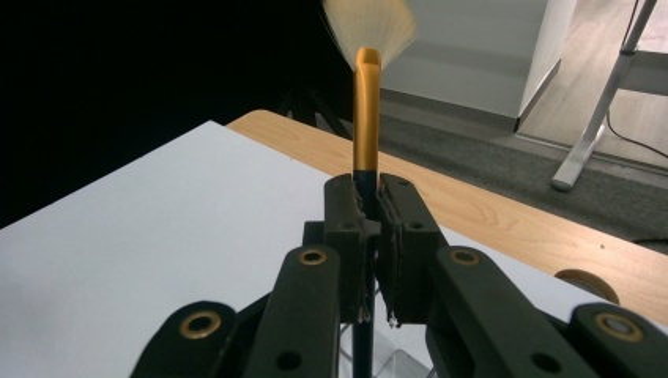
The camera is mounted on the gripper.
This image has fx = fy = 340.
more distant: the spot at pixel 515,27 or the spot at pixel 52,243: the spot at pixel 515,27
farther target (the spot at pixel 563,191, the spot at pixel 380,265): the spot at pixel 563,191
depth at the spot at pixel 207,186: 0.43 m
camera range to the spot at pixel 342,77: 1.44 m
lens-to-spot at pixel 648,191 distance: 1.23 m
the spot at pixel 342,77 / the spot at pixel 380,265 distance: 1.44 m
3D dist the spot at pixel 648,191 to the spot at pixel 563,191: 0.29 m
